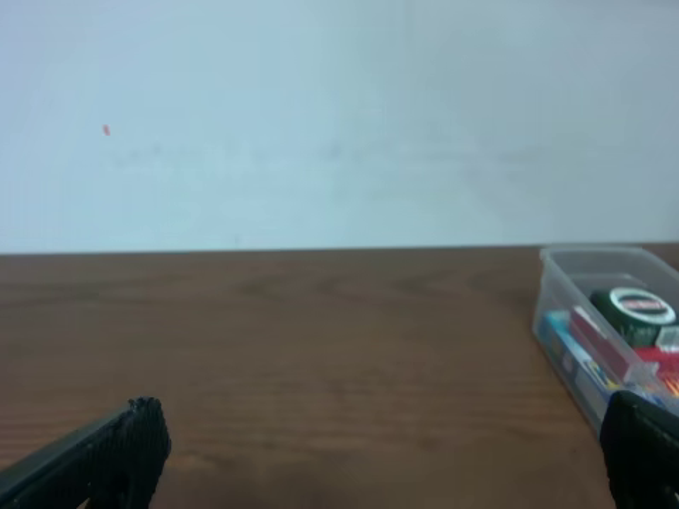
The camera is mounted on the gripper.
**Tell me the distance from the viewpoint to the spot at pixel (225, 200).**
approximately 24.8 in

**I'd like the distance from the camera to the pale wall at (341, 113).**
approximately 22.9 in

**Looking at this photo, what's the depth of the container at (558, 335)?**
approximately 18.1 in

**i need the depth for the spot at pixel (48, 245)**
approximately 25.4 in

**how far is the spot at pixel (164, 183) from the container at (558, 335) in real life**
approximately 20.0 in

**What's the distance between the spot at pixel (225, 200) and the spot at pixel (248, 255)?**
approximately 3.3 in

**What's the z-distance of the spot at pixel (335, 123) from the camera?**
approximately 23.2 in

